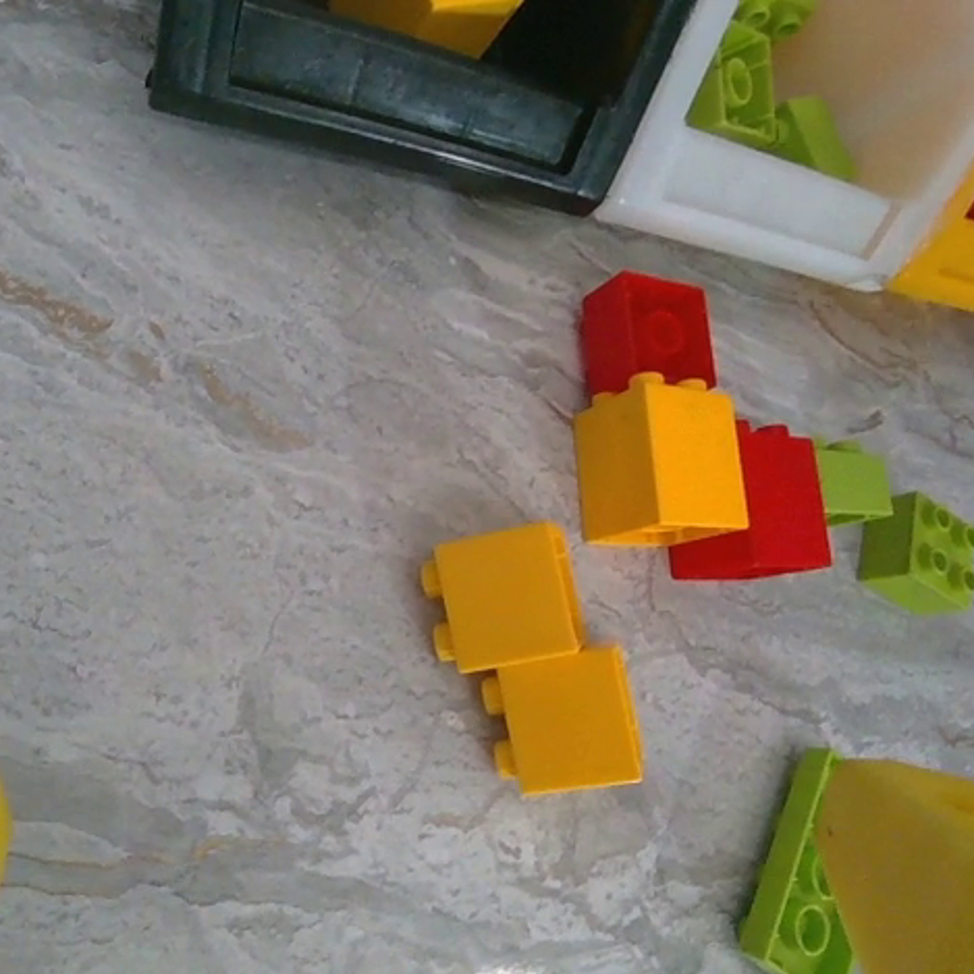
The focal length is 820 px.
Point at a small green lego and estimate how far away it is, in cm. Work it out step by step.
Pixel: (852, 484)
Endpoints: (849, 444), (861, 520)
Apparent size = sqrt((861 - 849)**2 + (520 - 444)**2) = 77 px
True size ~ 2.3 cm
Distance = focal length * true size / apparent size = 820 * 2.3 / 77 = 24.5 cm
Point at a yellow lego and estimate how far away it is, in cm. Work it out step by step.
Pixel: (661, 464)
Endpoints: (578, 467), (737, 451)
Apparent size = sqrt((737 - 578)**2 + (467 - 451)**2) = 160 px
True size ~ 4.3 cm
Distance = focal length * true size / apparent size = 820 * 4.3 / 160 = 22.0 cm
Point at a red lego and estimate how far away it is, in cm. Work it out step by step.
Pixel: (648, 333)
Endpoints: (581, 336), (709, 325)
Apparent size = sqrt((709 - 581)**2 + (336 - 325)**2) = 128 px
True size ~ 3.8 cm
Distance = focal length * true size / apparent size = 820 * 3.8 / 128 = 24.3 cm
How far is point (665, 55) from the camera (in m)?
0.20
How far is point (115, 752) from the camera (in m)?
0.17
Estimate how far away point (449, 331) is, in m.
0.23
